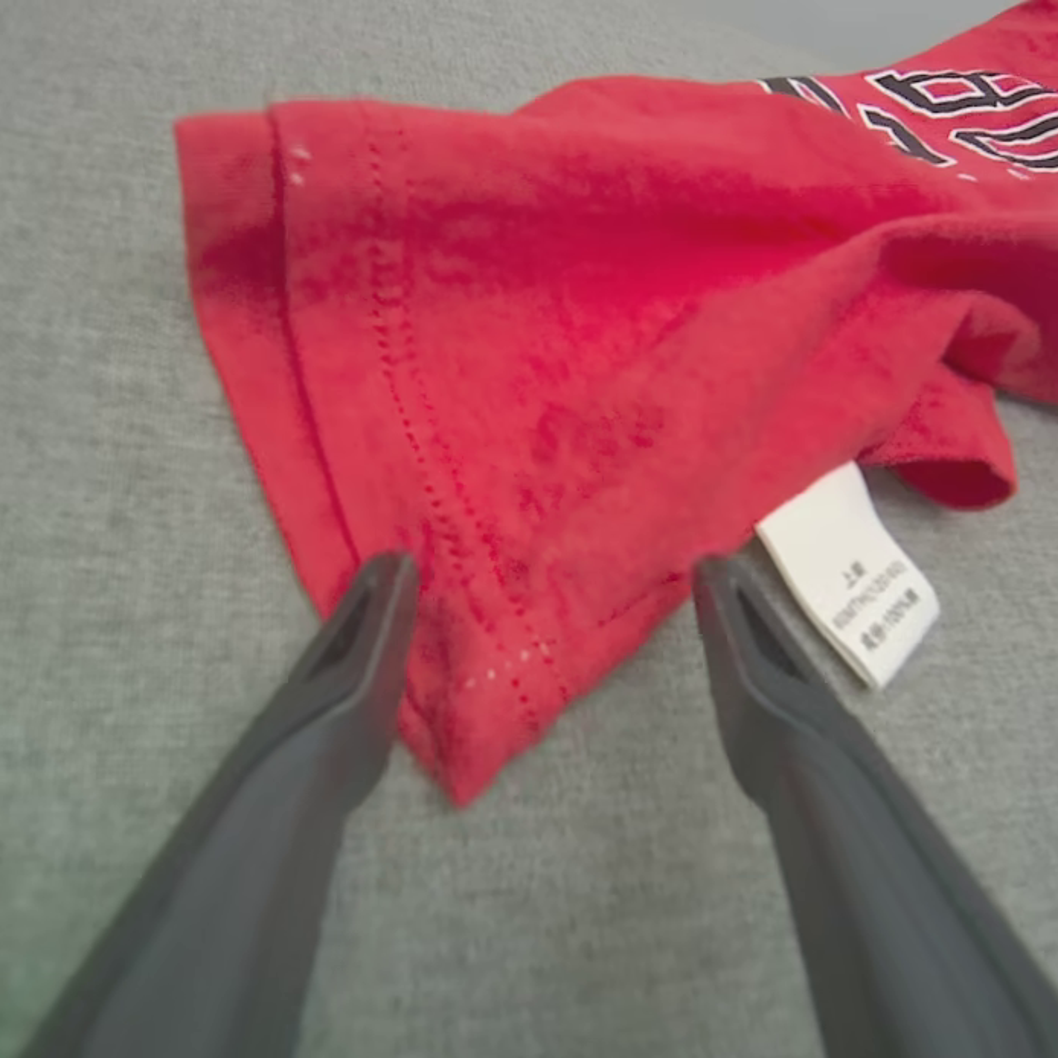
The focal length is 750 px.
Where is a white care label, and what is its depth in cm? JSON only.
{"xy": [862, 589], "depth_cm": 12.1}
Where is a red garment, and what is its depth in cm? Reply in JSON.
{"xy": [577, 310], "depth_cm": 13.2}
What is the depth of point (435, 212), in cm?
11.7
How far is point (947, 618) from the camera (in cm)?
13.3
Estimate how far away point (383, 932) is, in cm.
8.1
